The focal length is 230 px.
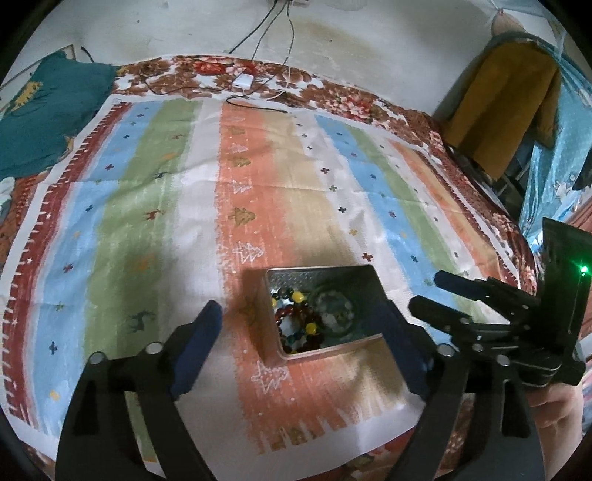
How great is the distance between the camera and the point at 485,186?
3.124ft

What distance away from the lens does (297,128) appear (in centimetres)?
59.7

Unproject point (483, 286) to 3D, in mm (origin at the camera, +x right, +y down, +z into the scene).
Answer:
(174, 39, 161)

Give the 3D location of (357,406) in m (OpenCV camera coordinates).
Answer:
(0.062, 0.174, 0.195)

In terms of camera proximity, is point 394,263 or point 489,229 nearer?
point 394,263

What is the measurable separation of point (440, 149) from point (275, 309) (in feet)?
4.08

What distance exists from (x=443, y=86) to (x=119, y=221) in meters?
1.66

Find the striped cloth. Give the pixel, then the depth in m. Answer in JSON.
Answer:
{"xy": [259, 185], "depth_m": 0.400}

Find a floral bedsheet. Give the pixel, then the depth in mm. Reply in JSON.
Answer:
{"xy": [333, 96], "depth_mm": 834}

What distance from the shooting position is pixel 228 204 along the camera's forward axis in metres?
0.35

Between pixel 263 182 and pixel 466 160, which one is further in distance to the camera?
pixel 466 160

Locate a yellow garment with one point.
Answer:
(507, 111)

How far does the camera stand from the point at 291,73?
78.1 cm

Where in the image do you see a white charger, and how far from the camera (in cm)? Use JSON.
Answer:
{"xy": [242, 80], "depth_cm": 68.5}

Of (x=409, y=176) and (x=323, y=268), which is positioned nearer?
(x=323, y=268)

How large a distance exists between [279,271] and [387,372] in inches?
7.68

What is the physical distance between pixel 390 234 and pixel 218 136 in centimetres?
43.2

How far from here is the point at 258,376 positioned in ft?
0.70

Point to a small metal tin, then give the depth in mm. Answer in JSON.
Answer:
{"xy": [333, 350], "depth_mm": 199}

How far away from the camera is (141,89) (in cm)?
48.5

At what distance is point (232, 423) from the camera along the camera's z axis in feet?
0.54

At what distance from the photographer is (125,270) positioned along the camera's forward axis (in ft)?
0.73
